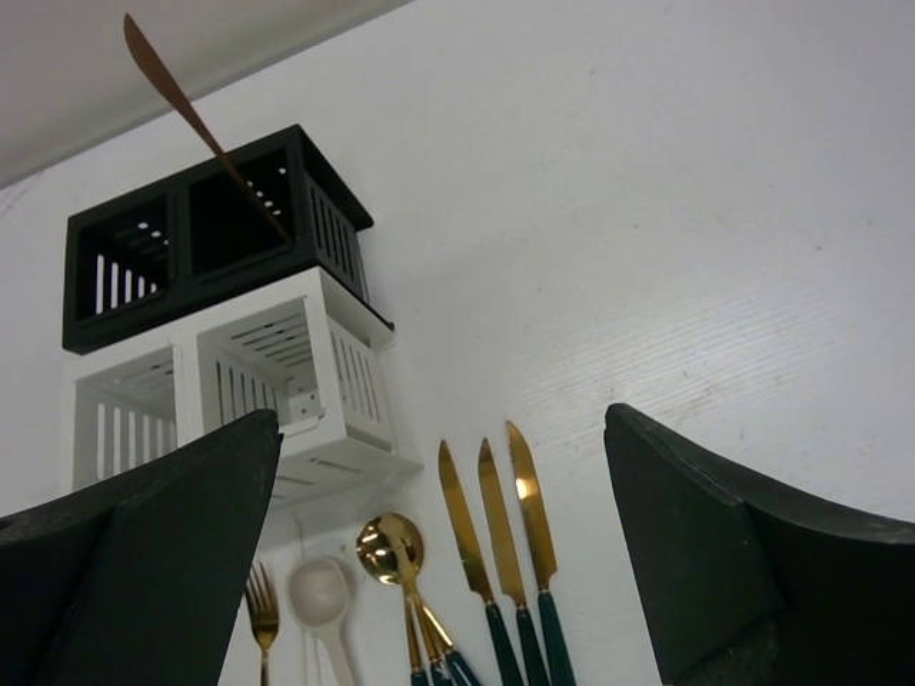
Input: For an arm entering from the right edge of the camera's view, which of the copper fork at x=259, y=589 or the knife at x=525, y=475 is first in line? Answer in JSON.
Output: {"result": "the knife"}
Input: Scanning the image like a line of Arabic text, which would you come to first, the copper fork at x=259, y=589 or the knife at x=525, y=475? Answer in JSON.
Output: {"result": "the knife"}
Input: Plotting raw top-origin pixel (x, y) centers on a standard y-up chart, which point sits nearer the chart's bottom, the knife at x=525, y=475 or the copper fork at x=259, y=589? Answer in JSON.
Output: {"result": "the knife"}
